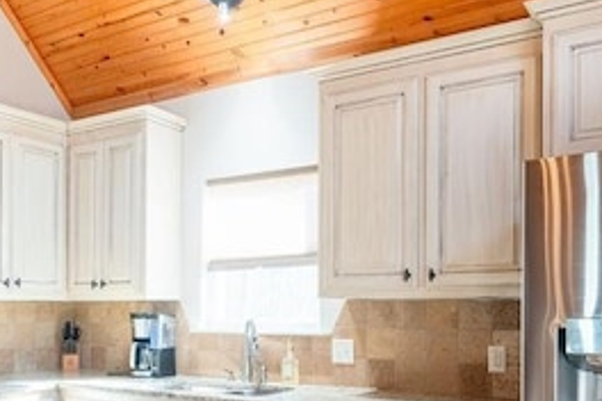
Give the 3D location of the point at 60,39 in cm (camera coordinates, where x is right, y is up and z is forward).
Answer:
(-151, 98, 432)

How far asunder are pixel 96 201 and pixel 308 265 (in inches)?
54.4

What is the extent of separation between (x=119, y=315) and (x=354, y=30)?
2270 mm

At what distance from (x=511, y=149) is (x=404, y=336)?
1042 mm

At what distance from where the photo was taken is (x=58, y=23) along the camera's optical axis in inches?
167

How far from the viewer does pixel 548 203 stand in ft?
7.30

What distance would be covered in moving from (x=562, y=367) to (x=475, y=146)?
3.66ft

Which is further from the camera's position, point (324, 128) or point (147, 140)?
point (147, 140)

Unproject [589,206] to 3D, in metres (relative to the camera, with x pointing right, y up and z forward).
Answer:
(0.88, -0.03, 2.15)

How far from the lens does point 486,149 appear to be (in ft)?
9.55

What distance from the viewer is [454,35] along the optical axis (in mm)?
3195

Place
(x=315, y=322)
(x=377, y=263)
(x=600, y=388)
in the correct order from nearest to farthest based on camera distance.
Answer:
(x=600, y=388) → (x=377, y=263) → (x=315, y=322)

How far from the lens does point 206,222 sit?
4074 millimetres

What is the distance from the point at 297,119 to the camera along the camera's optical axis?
3.83m

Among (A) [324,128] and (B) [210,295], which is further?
(B) [210,295]

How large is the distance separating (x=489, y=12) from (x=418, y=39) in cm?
36

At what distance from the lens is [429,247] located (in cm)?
296

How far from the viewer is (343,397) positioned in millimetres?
3041

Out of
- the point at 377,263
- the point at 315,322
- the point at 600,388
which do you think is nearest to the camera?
the point at 600,388

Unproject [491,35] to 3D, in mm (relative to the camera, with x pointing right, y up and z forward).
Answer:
(772, 653, 2958)

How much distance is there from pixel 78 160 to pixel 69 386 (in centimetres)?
142

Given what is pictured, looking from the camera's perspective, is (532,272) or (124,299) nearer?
(532,272)

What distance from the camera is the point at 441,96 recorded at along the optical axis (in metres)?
3.04
